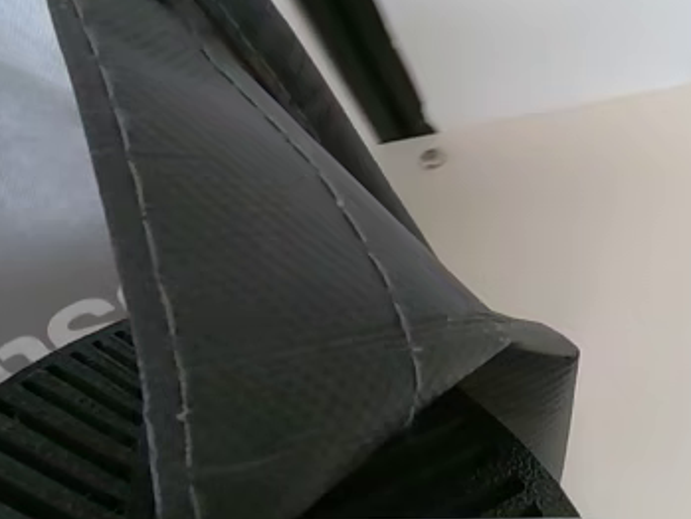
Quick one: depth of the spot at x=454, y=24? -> The depth is 16 in.
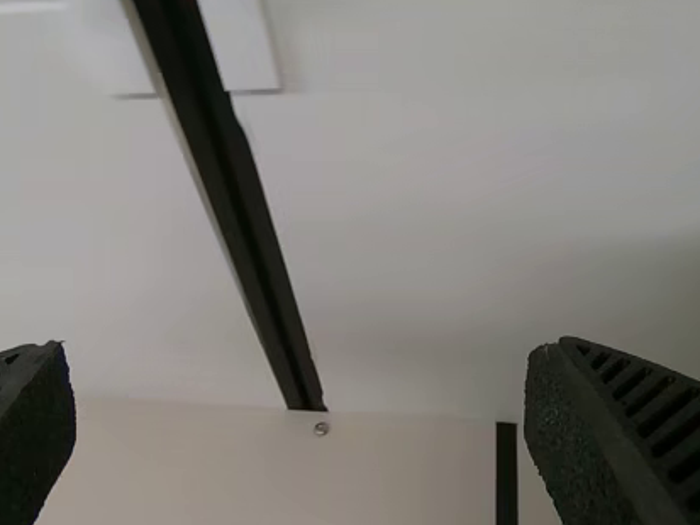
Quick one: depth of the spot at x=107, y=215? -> The depth is 18 in.
